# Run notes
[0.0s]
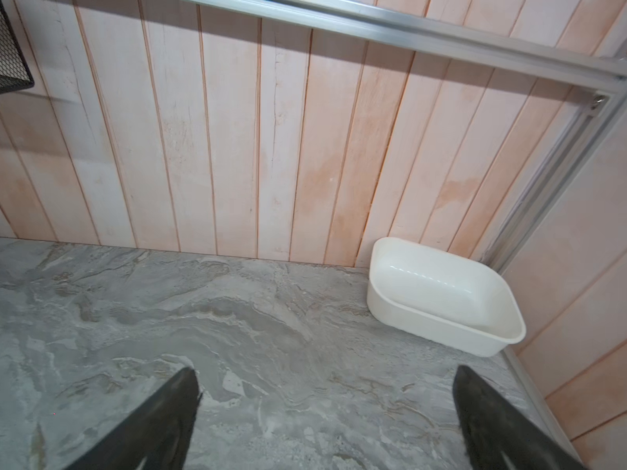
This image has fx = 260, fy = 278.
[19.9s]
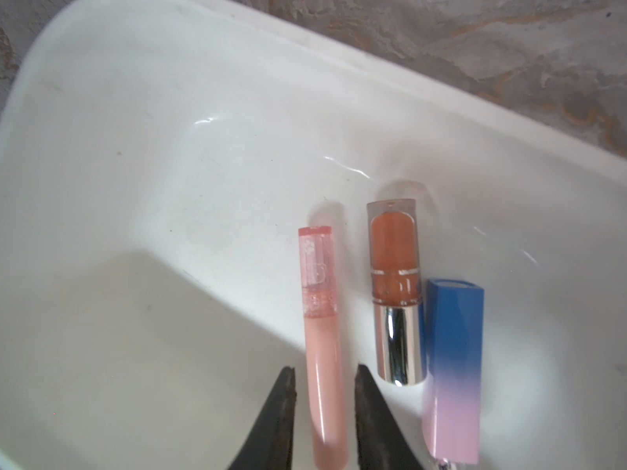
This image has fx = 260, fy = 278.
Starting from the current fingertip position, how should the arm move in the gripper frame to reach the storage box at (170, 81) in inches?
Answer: 2.6 inches left, then 3.6 inches up, then 2.5 inches forward
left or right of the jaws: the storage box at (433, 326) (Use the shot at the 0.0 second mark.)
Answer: Right
